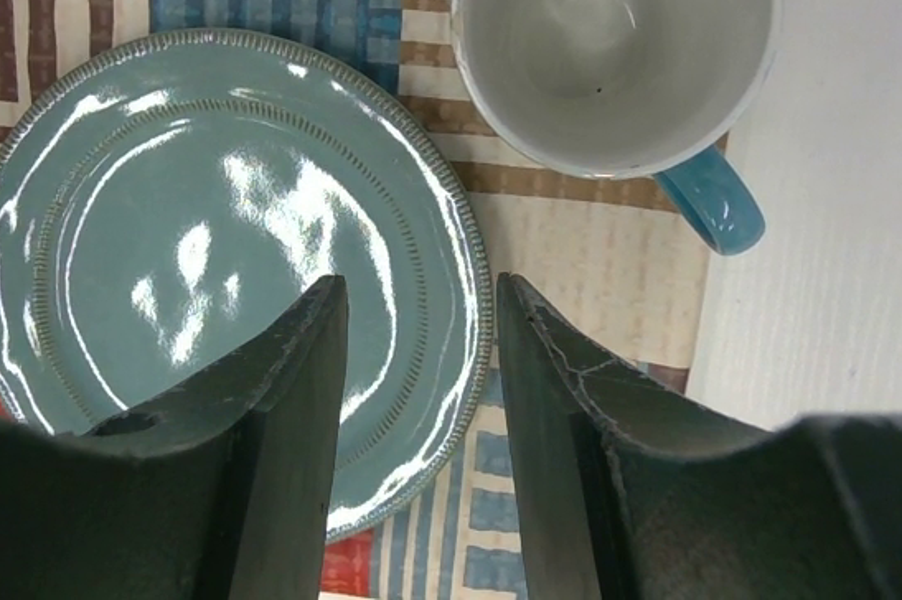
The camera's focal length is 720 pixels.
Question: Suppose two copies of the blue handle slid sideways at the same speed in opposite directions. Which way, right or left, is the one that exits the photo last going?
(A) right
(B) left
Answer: B

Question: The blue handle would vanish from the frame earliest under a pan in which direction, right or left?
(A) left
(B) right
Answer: A

